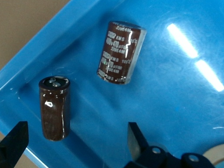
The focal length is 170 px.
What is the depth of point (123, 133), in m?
0.188
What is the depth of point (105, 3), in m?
0.127
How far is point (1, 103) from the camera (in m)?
0.175
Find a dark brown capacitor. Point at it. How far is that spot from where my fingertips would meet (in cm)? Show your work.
Where the fingertips would meet: pixel (77, 131), depth: about 16.4 cm
Dark brown capacitor: pixel (54, 107), depth: about 15.5 cm
Ahead = object depth - fingertip depth = 15.5 - 16.4 = -0.9 cm
Right of the fingertips: about -2.1 cm
Down from the fingertips: about -2.5 cm
Total distance = sqrt(ahead^2 + right^2 + down^2) = sqrt((-0.9)^2 + (-2.1)^2 + (-2.5)^2) = 3.4 cm
